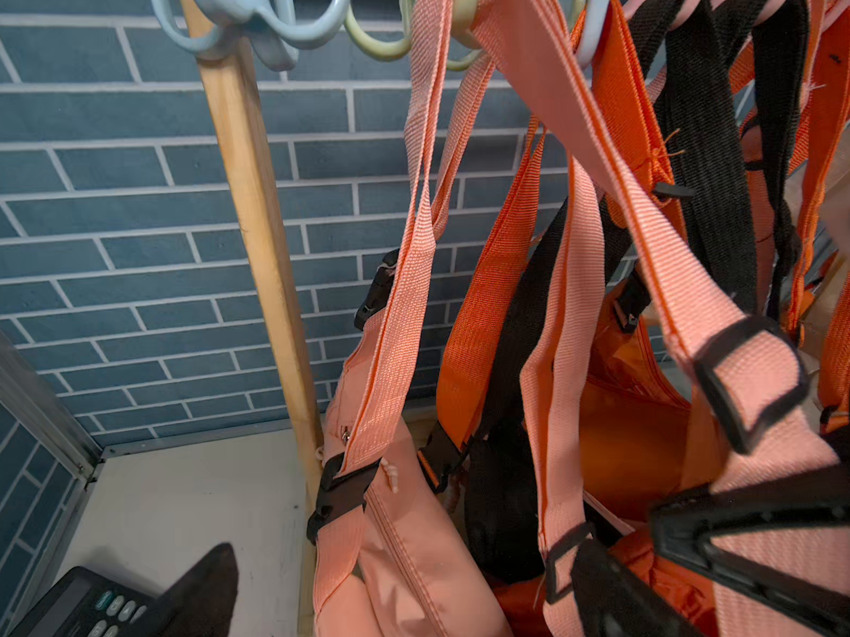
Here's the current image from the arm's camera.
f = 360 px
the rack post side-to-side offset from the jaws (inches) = left by 3.2
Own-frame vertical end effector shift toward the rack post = up
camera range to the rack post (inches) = 6.5
